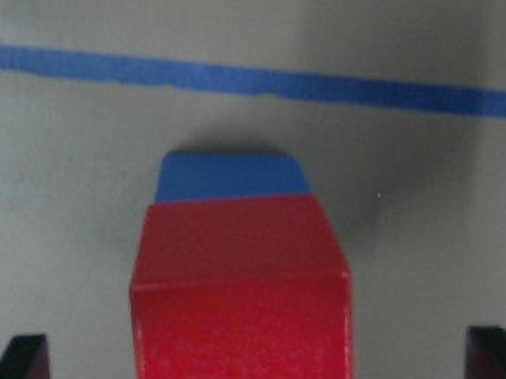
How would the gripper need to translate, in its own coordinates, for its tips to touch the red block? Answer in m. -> left: 0.004, up: 0.016, back: 0.005
